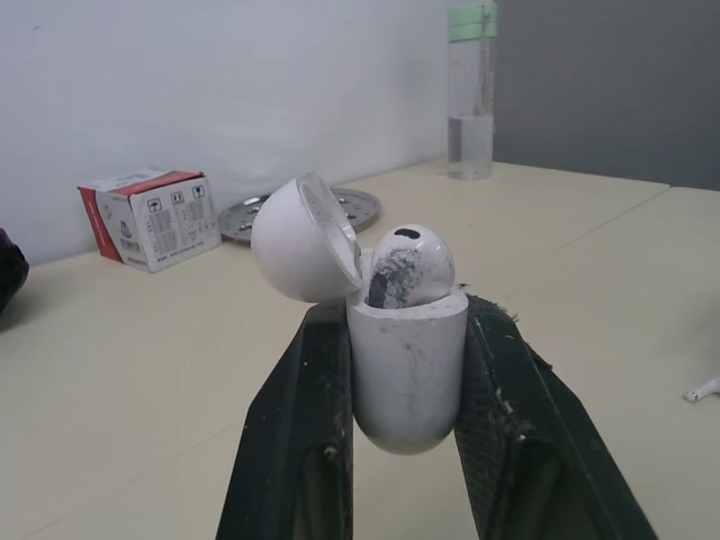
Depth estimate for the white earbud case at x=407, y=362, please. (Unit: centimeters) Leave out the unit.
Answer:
6.9
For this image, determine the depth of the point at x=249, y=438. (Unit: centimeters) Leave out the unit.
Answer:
6.0
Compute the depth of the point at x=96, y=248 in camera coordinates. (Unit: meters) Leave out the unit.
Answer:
0.597
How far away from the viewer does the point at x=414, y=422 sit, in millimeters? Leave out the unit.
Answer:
73
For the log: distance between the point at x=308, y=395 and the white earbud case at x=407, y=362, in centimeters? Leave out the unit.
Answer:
1.7
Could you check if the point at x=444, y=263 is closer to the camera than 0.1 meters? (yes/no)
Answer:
Yes
